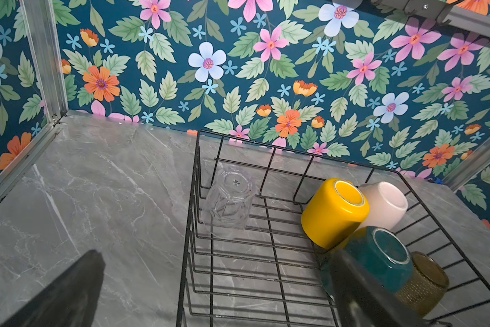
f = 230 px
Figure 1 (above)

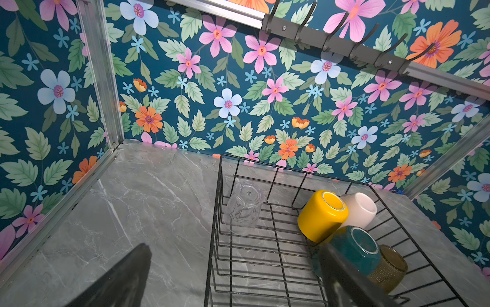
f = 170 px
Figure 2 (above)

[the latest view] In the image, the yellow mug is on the right.
